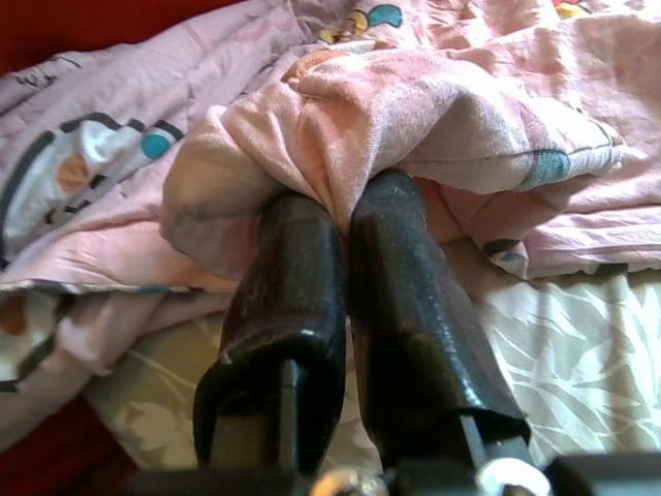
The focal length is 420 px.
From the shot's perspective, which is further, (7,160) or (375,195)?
(7,160)

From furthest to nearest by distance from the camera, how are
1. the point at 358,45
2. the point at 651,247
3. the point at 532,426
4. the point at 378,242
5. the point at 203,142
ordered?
the point at 358,45 > the point at 651,247 > the point at 532,426 > the point at 203,142 > the point at 378,242

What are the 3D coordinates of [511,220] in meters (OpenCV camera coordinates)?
(0.104, -0.014, 0.235)

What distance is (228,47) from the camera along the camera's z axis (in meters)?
0.473

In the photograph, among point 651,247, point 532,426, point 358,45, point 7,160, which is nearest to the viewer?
point 532,426

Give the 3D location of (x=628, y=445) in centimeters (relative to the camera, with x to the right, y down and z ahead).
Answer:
(15.8, 10.6, 21.8)

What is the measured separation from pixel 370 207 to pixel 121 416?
0.288 meters

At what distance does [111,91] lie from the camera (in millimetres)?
388

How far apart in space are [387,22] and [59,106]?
14.25 inches

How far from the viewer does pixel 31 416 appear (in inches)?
11.08

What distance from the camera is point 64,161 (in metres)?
0.356

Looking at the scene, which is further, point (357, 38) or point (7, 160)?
point (357, 38)

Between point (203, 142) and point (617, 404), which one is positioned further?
point (617, 404)

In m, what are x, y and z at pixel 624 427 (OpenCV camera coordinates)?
(0.161, 0.099, 0.224)

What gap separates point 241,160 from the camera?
0.279ft

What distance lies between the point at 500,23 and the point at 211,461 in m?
0.572

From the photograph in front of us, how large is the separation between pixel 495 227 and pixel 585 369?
0.100m

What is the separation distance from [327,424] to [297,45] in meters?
0.516

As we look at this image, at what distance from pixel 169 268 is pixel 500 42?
33.4 cm

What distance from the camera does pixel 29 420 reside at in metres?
0.283

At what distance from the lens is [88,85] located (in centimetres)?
38.6

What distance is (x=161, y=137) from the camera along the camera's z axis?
0.397 metres

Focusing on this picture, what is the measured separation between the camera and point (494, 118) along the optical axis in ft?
0.308
